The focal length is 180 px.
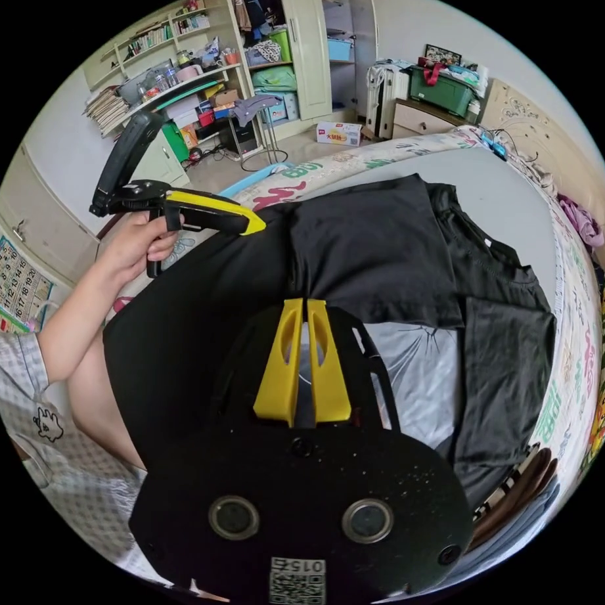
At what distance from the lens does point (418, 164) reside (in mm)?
257

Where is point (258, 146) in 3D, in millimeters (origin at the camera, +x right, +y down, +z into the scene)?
(-402, -1434, 1327)

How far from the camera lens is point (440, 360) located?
12.4cm

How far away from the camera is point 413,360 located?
127mm

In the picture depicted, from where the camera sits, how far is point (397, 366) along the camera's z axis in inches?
4.99

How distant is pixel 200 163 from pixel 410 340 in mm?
2353

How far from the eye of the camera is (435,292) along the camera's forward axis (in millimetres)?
149

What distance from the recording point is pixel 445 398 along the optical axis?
0.358 ft

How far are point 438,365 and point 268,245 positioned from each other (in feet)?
0.616

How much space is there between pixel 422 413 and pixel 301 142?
81.05 inches

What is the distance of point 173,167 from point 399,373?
194.0 cm

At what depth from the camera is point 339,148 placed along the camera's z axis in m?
1.298

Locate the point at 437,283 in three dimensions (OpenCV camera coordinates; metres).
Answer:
(0.129, -0.019, 0.150)

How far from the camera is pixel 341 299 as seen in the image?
0.484 ft

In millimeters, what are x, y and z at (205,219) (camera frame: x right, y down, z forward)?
(-94, -81, 154)

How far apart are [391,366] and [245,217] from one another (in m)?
0.182

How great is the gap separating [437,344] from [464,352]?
0.097 ft

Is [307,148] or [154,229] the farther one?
[307,148]

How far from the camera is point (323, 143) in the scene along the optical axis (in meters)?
1.353
